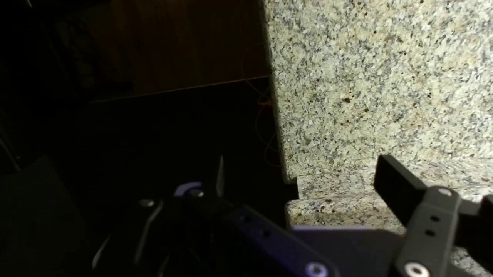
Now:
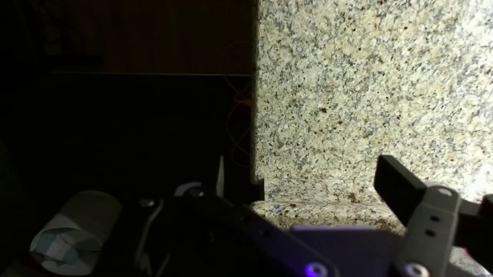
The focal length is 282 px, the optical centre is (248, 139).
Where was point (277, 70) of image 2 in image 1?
[293, 68]
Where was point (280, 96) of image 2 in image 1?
[300, 93]
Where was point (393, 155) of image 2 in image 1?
[430, 135]
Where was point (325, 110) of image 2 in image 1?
[348, 100]
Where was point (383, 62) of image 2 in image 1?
[402, 41]
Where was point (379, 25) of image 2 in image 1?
[392, 4]
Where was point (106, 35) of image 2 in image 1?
[131, 60]
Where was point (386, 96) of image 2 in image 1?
[411, 75]
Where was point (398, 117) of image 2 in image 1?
[428, 95]
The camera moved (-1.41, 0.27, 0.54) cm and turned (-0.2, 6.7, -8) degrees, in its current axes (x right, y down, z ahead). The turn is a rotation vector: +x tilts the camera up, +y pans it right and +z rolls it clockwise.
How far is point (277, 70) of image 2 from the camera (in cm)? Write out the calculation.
In image 1: (293, 68)
Lens distortion: small
Without the rotation = (293, 68) rotated by (0.2, -6.7, 8) degrees = (269, 73)
Parallax in x = 269 - 277 = -8 px, too small to triangulate
Estimated depth ~ 49.5 cm
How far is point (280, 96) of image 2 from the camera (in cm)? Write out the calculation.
In image 1: (300, 93)
Lens distortion: small
Without the rotation = (300, 93) rotated by (0.2, -6.7, 8) degrees = (272, 98)
Parallax in x = 272 - 280 = -8 px, too small to triangulate
Estimated depth ~ 51.7 cm
